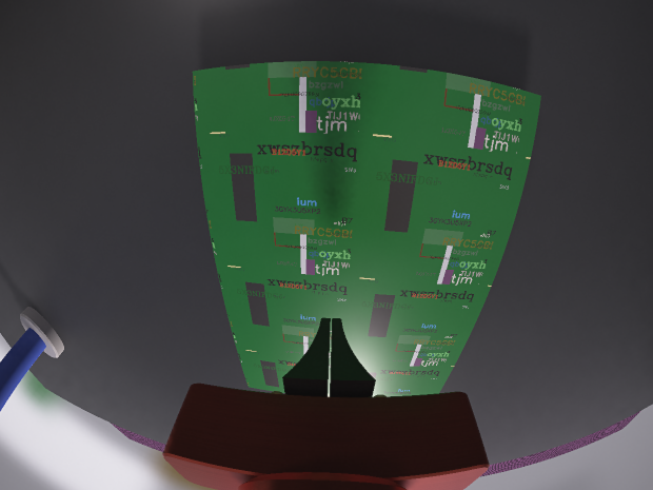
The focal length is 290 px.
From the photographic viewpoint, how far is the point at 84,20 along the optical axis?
0.324ft

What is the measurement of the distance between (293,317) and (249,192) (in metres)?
0.080

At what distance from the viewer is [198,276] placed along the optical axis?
184mm

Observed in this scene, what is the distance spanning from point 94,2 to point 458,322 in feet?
0.986

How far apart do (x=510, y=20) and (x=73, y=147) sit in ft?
0.886

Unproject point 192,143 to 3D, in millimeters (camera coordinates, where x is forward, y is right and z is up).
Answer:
(139, -71, 54)

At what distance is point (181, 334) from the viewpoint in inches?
8.69

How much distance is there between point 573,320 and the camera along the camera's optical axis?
0.566 feet

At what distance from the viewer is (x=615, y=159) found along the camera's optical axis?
0.110 meters

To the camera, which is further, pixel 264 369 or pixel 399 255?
pixel 264 369

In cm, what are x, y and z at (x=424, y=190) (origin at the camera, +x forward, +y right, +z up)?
(12.4, 4.4, 2.4)

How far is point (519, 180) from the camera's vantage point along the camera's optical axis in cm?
11.5

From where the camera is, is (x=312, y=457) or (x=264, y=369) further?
(x=264, y=369)

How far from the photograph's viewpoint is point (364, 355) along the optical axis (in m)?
0.183

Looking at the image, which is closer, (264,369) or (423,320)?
(423,320)

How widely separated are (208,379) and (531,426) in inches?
15.64

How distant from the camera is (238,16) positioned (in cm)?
10.4
